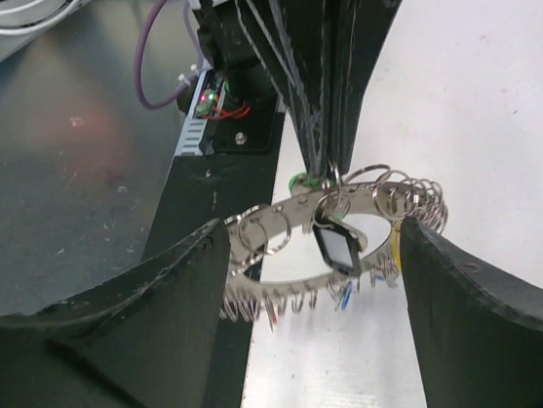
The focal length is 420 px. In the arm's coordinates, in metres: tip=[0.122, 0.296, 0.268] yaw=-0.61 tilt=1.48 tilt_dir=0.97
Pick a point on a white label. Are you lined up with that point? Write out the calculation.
White label: at (335, 247)
Spot straight below the gripper: (346, 365)
Error right in the image ~ 0.006 m (as if seen from straight overhead; perspective puts the point's pixel left of the landing spot)
Error up in the image ~ 0.005 m
Image right, in the arm's axes = (cos(yaw), sin(yaw)) = (cos(-0.61), sin(-0.61)) = (0.820, -0.573)
Image up, in the arm's axes = (-sin(yaw), cos(yaw)) = (0.573, 0.820)
Move = error right * image right + error up * image up = 0.006 * (0.820, -0.573) + 0.005 * (0.573, 0.820) = (0.008, 0.001) m
Goal = tip + move = (0.122, 0.296) + (0.008, 0.001) = (0.130, 0.297) m
Distance to move = sqrt(0.008**2 + 0.001**2) = 0.008 m
Lined up (within 0.02 m)? 0.008 < 0.02, so yes
